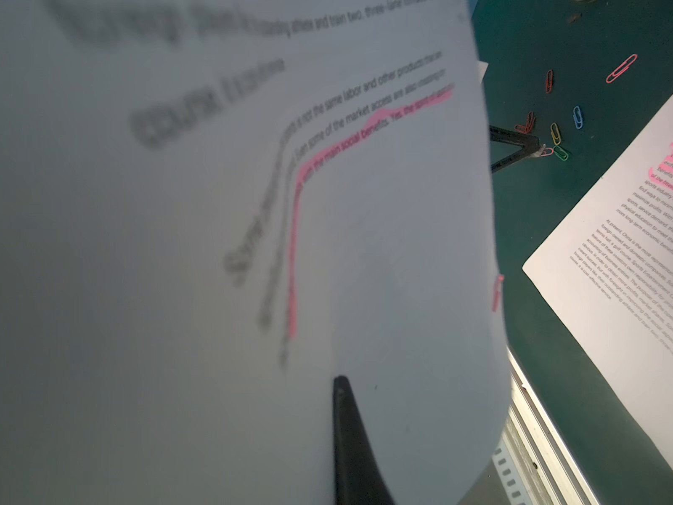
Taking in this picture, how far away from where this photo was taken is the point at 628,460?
0.945 feet

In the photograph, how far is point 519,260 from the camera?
410 millimetres

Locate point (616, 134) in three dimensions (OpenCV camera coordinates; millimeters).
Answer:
(292, -115, 300)

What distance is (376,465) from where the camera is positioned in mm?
66

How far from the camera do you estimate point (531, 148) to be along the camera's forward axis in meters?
0.324

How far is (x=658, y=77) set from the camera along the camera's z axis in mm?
267

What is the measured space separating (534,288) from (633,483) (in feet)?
0.613

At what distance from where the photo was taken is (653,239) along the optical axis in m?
0.269

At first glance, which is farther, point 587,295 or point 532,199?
point 532,199

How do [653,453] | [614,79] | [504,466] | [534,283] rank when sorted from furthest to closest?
[504,466] > [534,283] > [614,79] > [653,453]

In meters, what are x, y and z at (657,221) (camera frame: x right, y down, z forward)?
(0.292, -0.026, 0.267)

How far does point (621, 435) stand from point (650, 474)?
2.9 cm

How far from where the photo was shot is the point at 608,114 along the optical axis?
1.006ft

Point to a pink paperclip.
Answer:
(547, 151)

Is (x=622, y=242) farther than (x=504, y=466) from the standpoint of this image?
No

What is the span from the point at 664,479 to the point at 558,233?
8.76 inches

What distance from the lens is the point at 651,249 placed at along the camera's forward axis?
0.889ft

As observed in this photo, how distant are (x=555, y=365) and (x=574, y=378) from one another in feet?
0.072
